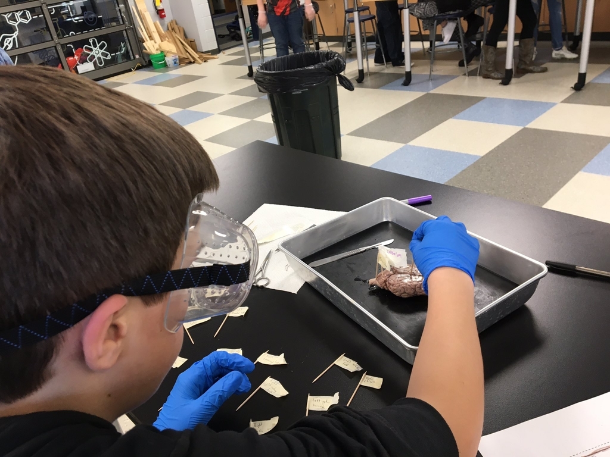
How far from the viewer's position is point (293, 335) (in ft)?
2.48

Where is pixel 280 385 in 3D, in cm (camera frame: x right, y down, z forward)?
(-4, 23, 67)

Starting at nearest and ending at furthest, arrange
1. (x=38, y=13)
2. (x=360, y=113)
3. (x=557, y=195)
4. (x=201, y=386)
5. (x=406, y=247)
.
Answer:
(x=201, y=386) < (x=406, y=247) < (x=557, y=195) < (x=360, y=113) < (x=38, y=13)

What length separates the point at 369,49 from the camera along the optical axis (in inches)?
223

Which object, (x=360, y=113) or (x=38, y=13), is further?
(x=38, y=13)

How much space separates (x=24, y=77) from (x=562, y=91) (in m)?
3.51

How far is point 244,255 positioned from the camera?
62 centimetres

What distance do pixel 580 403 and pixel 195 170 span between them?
562 mm

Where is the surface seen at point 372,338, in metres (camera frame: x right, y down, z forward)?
(0.11, 0.18, 0.72)

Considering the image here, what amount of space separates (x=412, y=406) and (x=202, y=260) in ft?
1.03

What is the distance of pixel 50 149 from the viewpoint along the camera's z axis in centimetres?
43

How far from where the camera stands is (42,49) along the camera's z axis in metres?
5.56

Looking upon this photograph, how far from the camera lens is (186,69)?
19.6 ft

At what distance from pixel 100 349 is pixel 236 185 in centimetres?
87

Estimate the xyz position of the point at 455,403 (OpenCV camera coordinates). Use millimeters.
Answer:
(185, 216, 557)

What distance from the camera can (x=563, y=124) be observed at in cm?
269

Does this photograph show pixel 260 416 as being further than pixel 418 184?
No

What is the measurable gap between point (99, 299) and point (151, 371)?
0.15m

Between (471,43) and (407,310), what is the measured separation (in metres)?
4.38

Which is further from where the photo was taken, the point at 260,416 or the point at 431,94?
the point at 431,94

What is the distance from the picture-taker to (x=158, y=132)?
1.70ft

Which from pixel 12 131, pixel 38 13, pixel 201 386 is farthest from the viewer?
pixel 38 13

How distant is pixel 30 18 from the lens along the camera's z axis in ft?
17.7
